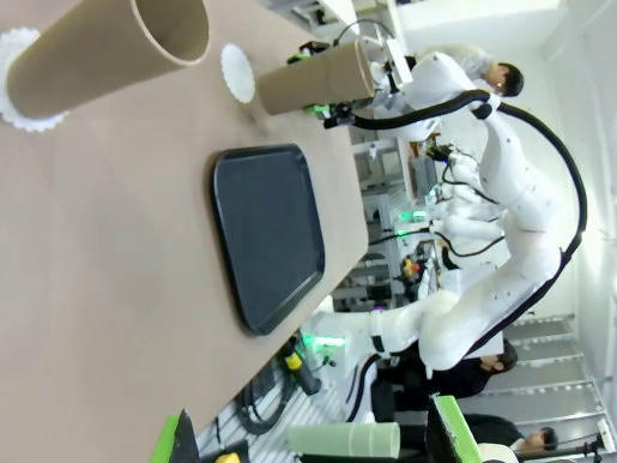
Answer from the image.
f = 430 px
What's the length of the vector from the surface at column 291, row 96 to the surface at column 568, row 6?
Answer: 4.47 meters
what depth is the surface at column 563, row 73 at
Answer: 4.16 meters
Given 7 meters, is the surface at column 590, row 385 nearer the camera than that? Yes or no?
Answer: yes
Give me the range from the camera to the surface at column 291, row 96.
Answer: 0.63 meters
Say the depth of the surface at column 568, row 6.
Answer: 3.49 meters
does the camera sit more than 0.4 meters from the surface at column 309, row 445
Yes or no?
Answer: yes
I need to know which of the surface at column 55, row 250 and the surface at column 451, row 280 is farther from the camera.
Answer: the surface at column 451, row 280
